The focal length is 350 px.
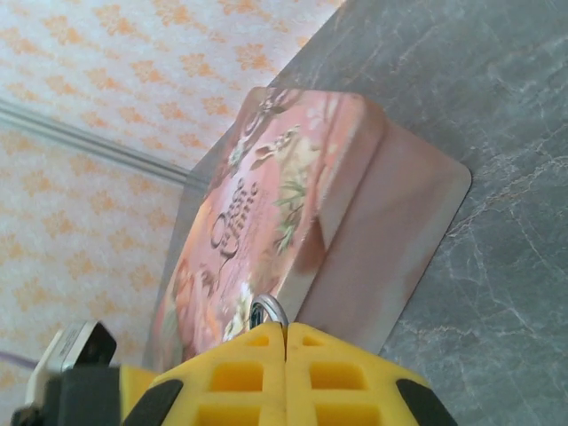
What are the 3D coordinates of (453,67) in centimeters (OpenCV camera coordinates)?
(10.7, -9.3, 22.4)

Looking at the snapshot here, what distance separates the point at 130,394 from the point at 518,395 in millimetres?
195

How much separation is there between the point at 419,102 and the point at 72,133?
2.466 feet

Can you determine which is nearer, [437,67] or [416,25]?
[437,67]

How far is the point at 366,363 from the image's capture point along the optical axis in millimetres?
70

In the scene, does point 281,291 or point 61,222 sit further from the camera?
point 61,222

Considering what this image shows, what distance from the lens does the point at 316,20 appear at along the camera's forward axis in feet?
1.455

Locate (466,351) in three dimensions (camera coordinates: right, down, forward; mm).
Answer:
(84, 67, 162)

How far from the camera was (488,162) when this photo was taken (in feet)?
0.597

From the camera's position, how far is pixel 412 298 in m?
0.197

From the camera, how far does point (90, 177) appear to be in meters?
0.761

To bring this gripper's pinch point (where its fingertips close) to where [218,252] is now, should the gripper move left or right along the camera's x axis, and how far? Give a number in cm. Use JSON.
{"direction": "left", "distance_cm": 4.8}

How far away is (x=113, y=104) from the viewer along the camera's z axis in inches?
25.92

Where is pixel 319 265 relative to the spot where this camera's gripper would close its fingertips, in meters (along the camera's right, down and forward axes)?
(0.014, -0.010, 0.066)

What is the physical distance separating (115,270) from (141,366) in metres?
0.205

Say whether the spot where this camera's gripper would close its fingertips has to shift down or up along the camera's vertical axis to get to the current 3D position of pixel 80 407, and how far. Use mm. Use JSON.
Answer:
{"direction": "down", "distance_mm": 75}

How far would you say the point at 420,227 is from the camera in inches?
7.03

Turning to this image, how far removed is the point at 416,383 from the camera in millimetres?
62

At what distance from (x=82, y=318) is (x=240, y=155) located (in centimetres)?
61.3

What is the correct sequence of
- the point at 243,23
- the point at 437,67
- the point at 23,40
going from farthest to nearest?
the point at 23,40 > the point at 243,23 > the point at 437,67

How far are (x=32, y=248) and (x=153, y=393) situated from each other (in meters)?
0.770

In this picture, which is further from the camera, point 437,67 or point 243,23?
point 243,23

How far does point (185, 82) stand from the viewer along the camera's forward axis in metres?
0.579

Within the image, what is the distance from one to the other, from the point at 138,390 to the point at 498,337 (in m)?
0.194

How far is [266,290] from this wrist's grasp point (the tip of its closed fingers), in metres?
0.075

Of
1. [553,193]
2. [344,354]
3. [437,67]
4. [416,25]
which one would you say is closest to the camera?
[344,354]

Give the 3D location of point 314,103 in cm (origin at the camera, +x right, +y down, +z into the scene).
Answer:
(1.4, -5.7, 18.4)
